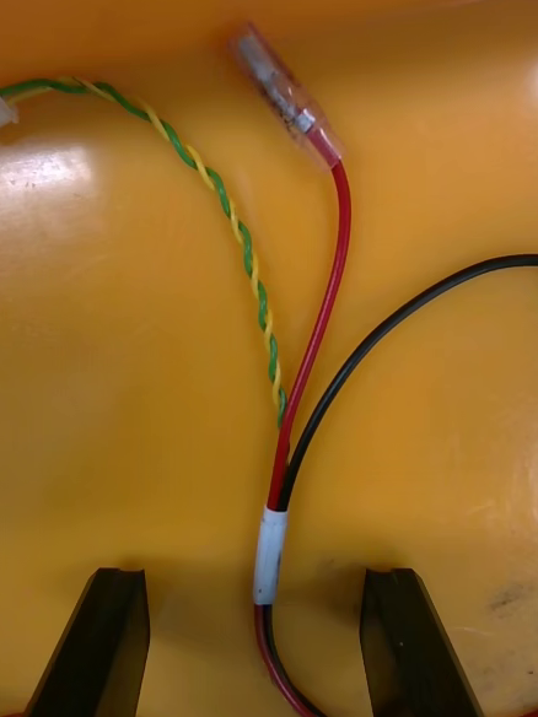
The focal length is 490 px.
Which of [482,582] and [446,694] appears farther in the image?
[482,582]

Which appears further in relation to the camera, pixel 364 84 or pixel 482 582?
pixel 482 582

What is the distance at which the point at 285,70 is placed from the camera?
0.072m

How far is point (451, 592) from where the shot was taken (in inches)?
3.97

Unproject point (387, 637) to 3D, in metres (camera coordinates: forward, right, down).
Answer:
(0.085, 0.020, 0.048)

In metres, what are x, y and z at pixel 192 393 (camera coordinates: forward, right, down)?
(0.090, -0.014, 0.006)

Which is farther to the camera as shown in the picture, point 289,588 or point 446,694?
point 289,588

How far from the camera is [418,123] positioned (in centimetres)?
7.5

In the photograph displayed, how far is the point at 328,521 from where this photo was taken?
0.317ft

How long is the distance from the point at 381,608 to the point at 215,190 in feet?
0.262

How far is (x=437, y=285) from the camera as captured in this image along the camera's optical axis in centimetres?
8.2

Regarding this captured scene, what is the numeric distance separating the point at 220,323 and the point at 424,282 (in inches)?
1.41

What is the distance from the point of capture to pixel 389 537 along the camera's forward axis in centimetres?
9.7

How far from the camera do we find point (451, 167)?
77 millimetres

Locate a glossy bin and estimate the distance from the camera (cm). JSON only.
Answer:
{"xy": [96, 386], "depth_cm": 9.0}

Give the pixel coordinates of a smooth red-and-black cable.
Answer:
(343, 240)

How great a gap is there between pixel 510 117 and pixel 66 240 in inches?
2.94

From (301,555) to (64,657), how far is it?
0.151ft

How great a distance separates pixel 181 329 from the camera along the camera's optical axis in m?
0.086
